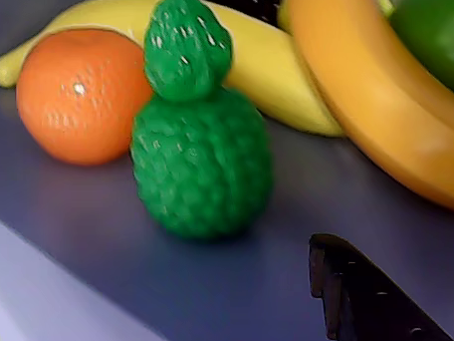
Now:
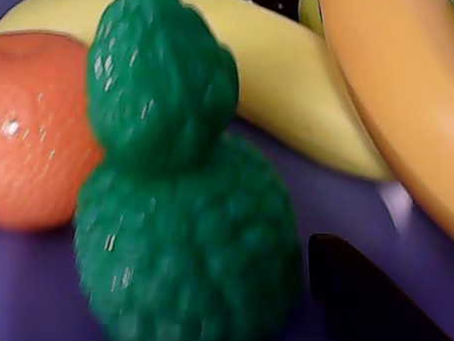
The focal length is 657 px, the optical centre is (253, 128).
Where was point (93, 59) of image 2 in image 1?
[150, 34]
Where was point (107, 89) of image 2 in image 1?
[158, 50]
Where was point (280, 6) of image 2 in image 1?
[263, 17]
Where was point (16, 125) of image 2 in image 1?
[85, 87]
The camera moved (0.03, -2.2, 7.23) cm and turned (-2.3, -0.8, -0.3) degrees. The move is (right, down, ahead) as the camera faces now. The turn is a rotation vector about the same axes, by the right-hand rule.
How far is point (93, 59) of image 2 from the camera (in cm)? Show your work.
In image 1: (150, 34)
Lens distortion: small
With the camera's turn undone = (150, 34) rotated by (2.3, 0.8, 0.3) degrees = (159, 7)
Disparity in x = 159 - 93 = 66 px
Pixels from centre = 159 - 253 = -94 px
Depth = (focal length · move right - pixels from centre · move ahead) / disparity = (657 · 0.03 - (-94) · 7.23) / 66 = (19.71 - (-679.62)) / 66 = 699.33 / 66 = 10.6 cm
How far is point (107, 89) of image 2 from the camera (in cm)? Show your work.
In image 1: (158, 50)
Lens distortion: small
With the camera's turn undone = (158, 50) rotated by (2.3, 0.8, 0.3) degrees = (167, 23)
Disparity in y = 23 - 89 = -66 px
Pixels from centre = 23 - 128 = -105 px
Depth = (focal length · move down - pixels from centre · move ahead) / disparity = (657 · (-2.2) - (-105) · 7.23) / (-66) = (-1445.4 - (-759.15)) / (-66) = -686.25 / (-66) = 10.4 cm
